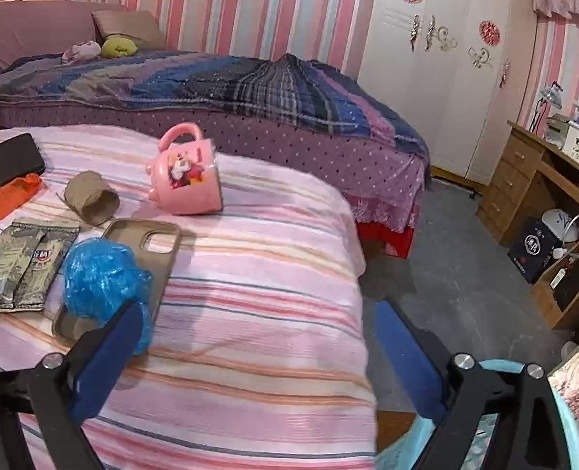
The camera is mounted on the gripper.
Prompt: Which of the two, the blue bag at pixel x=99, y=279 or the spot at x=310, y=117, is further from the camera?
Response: spot at x=310, y=117

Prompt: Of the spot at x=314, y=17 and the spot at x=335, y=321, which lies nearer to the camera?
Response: spot at x=335, y=321

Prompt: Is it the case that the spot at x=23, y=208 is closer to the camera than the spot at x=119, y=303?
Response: Nope.

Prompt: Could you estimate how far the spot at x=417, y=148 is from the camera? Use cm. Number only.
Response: 82.2

